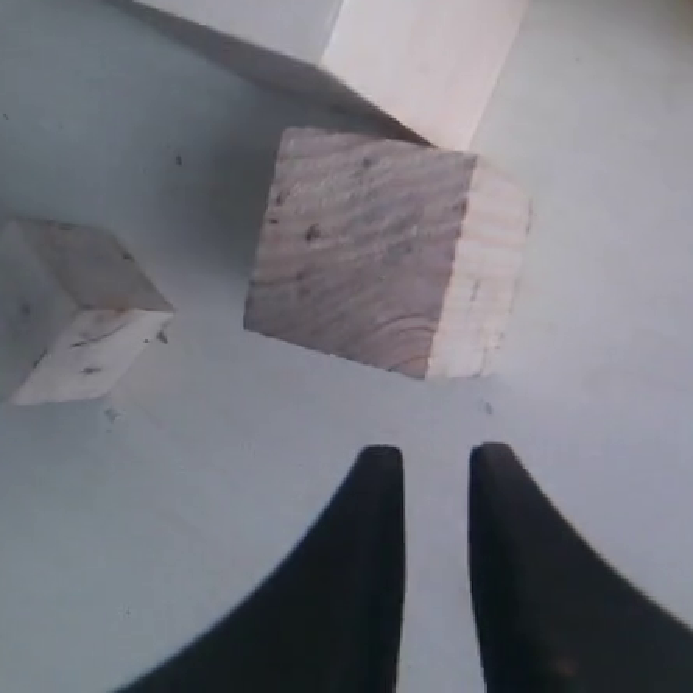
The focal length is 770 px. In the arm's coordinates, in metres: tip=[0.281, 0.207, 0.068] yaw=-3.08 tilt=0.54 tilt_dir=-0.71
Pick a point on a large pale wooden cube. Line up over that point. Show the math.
Large pale wooden cube: at (396, 30)
Spot straight below the gripper: (558, 420)
Gap right in the image ≈ -0.022 m
Gap up in the image ≈ 0.086 m
Image right, in the arm's axes = (cos(yaw), sin(yaw)) = (cos(-3.08), sin(-3.08)) = (-0.998, -0.062)
Image up, in the arm's axes = (-sin(yaw), cos(yaw)) = (0.062, -0.998)
Move = gap right · image right + gap up · image up = -0.022 · (-0.998, -0.062) + 0.086 · (0.062, -0.998) = (0.027, -0.084) m
Goal = tip + move = (0.281, 0.207) + (0.027, -0.084) = (0.308, 0.123) m
Length of the move = √(0.027² + (-0.084)²) = 0.088 m
Lined up before the move (within 0.02 m)? 0.088 ≥ 0.02, so no
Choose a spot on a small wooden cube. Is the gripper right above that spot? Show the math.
Small wooden cube: at (58, 310)
Spot straight below the gripper: (558, 420)
Gap right in the image ≈ -0.132 m
Gap up in the image ≈ 0.026 m
Image right, in the arm's axes = (cos(yaw), sin(yaw)) = (cos(-3.08), sin(-3.08)) = (-0.998, -0.062)
Image up, in the arm's axes = (-sin(yaw), cos(yaw)) = (0.062, -0.998)
Move = gap right · image right + gap up · image up = -0.132 · (-0.998, -0.062) + 0.026 · (0.062, -0.998) = (0.133, -0.018) m
Goal = tip + move = (0.281, 0.207) + (0.133, -0.018) = (0.414, 0.189) m
Length of the move = √(0.133² + (-0.018)²) = 0.134 m
Lined up (within 0.02 m)? 0.134 ≥ 0.02, so no
